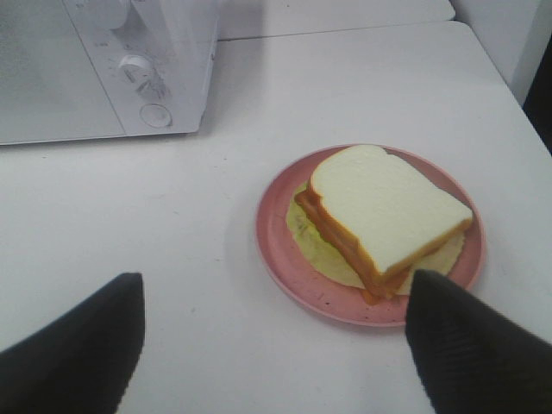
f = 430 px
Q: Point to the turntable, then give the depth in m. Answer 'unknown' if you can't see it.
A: unknown
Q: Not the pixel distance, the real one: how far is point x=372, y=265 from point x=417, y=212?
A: Approximately 0.066 m
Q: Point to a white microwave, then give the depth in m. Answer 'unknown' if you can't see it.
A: x=104, y=70, 0.471 m
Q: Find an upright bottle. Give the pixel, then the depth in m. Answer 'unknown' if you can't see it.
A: unknown
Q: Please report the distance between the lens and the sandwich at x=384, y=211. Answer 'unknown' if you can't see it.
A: Approximately 0.380 m
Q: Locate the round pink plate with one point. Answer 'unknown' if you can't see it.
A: x=276, y=250
